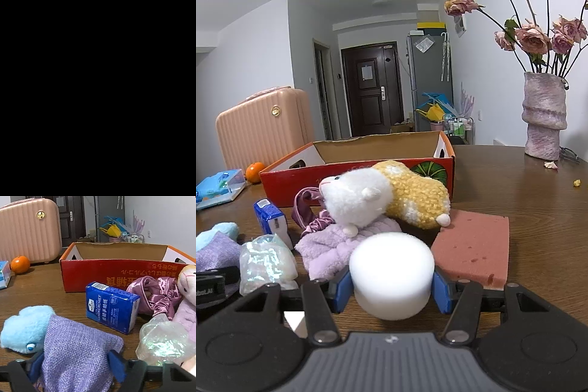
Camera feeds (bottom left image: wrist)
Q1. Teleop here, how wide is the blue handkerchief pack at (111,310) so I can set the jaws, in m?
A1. I'd put it at 0.076 metres.

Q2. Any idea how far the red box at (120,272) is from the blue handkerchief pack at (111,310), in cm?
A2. Just about 11.5 centimetres.

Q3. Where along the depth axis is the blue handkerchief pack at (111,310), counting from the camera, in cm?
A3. 20.7 centimetres, roughly.

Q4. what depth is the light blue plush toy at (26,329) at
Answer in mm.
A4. About 181 millimetres.

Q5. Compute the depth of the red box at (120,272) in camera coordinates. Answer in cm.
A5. Roughly 28.6 centimetres from the viewpoint.

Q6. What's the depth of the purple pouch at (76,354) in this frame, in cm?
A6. Looks like 13.8 centimetres.

